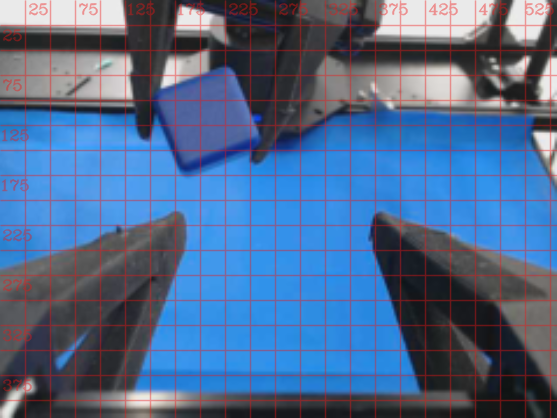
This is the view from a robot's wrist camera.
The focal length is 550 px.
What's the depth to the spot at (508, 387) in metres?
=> about 0.086 meters
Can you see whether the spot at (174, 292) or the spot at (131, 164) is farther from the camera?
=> the spot at (131, 164)
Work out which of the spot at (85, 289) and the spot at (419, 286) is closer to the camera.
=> the spot at (85, 289)
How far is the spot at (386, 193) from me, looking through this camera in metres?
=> about 0.564 meters
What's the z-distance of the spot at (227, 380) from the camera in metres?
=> about 0.415 meters
